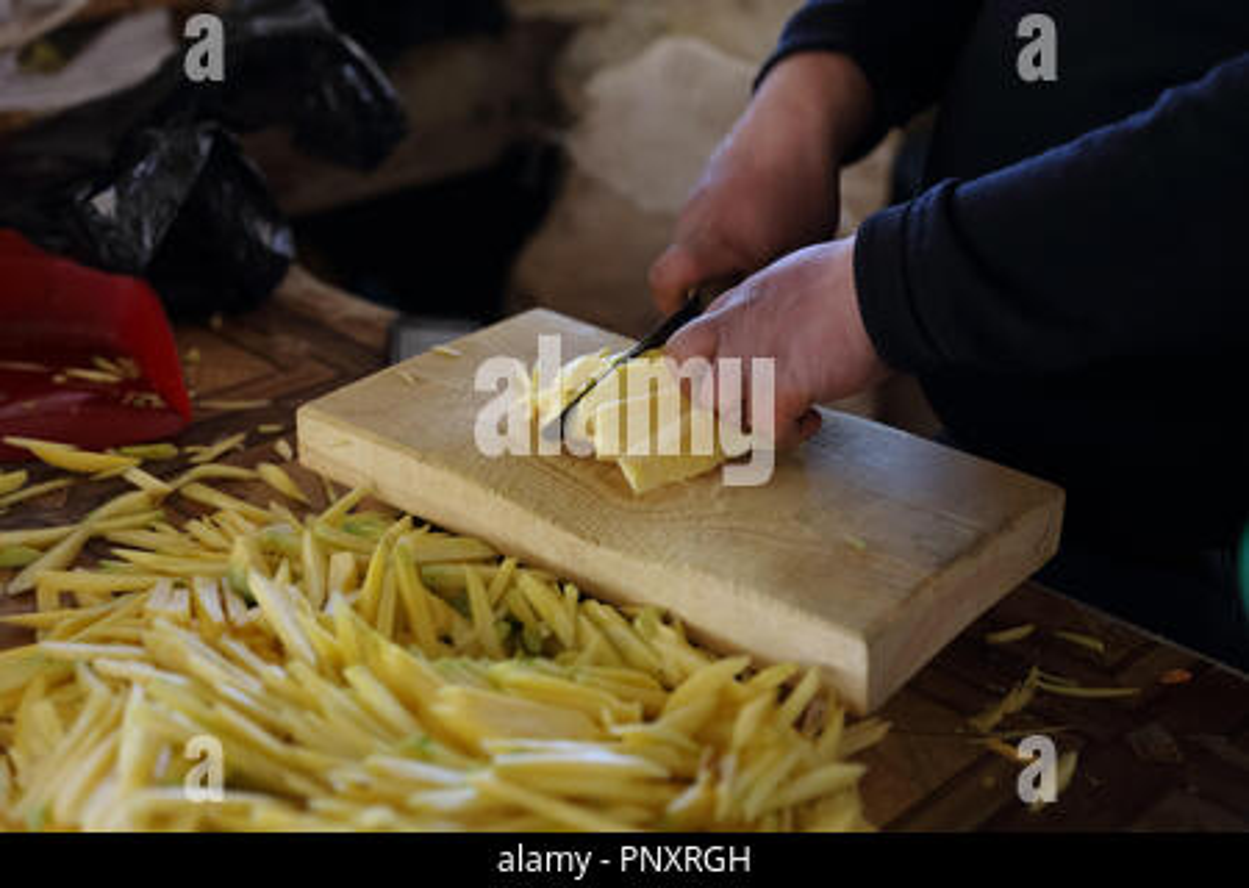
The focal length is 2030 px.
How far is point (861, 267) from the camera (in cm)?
89.5
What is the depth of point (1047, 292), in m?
0.860
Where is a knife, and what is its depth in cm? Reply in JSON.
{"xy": [642, 348], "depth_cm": 100.7}
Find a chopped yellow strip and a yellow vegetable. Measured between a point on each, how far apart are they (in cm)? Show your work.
Chopped yellow strip: pixel (223, 500), depth ~ 103.0 cm
Yellow vegetable: pixel (634, 420), depth ~ 94.6 cm
Gap in the image plane ~ 21.2 cm
Depth gap = 103.0 - 94.6 = 8.4 cm
Distance = sqrt(gap in the image plane**2 + depth gap**2) = sqrt(21.2**2 + 8.4**2) = 22.8 cm
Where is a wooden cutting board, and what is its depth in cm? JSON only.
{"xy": [703, 539], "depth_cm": 91.3}
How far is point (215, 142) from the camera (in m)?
1.255
